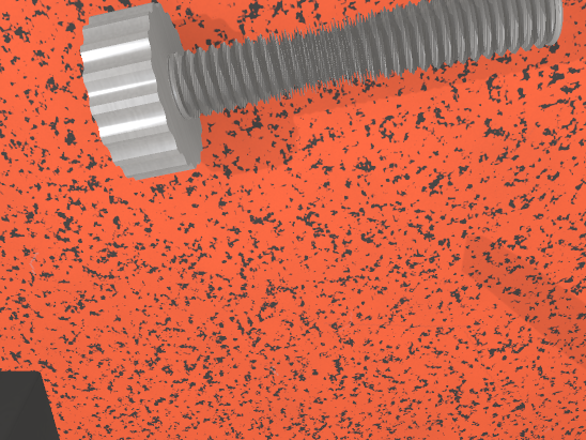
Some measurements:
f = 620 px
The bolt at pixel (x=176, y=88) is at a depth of one hundred seventy-three millimetres.
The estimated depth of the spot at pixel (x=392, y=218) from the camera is two hundred thirty-two millimetres.
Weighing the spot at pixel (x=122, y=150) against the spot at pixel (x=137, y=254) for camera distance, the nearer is the spot at pixel (x=122, y=150).
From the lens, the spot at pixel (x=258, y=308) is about two hundred fifty-three millimetres away.
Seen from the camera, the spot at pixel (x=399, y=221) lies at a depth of two hundred thirty-three millimetres.
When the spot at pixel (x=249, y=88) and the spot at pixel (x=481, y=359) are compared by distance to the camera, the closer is the spot at pixel (x=249, y=88).
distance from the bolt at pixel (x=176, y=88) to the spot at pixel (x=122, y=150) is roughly twenty-three millimetres
